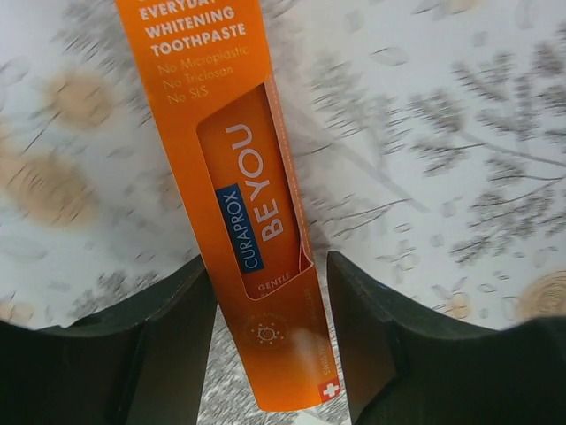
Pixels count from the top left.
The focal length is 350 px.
- The spot at [117, 186] — depth?
a: 4.9 centimeters
b: 22.9 centimeters
c: 8.2 centimeters
d: 13.7 centimeters
- d
- nearer the camera? the spot at [219, 60] or the spot at [380, 118]
a: the spot at [380, 118]
b: the spot at [219, 60]
- b
- What's the straight distance from the spot at [368, 71] over to the spot at [219, 60]?
a: 6.1 centimeters
b: 11.9 centimeters
c: 3.1 centimeters
- a
